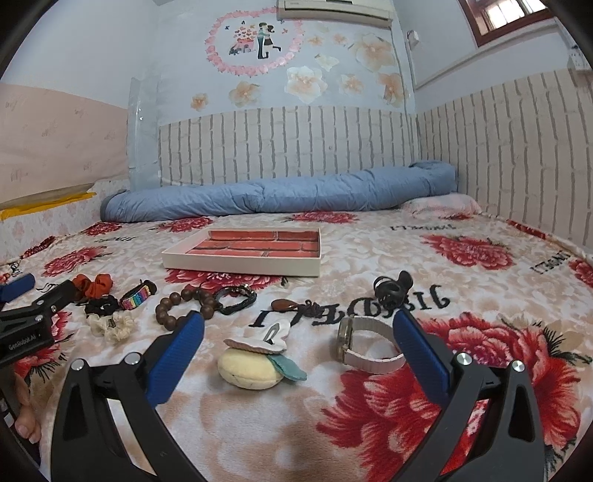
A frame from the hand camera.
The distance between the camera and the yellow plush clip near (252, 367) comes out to 15.1 centimeters.
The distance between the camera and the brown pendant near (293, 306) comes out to 30.1 centimeters.
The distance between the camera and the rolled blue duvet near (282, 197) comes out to 101.5 centimeters.
